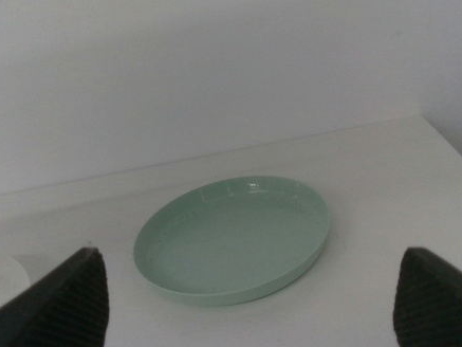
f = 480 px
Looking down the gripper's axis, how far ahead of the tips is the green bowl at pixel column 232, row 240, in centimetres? About 29.8 cm, forward only.
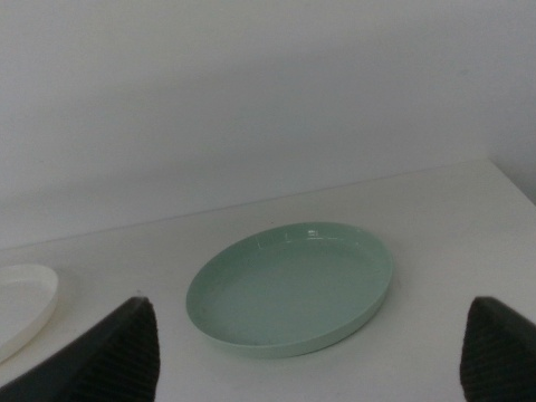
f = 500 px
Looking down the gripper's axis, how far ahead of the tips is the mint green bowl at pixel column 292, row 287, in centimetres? About 30.2 cm, forward only.
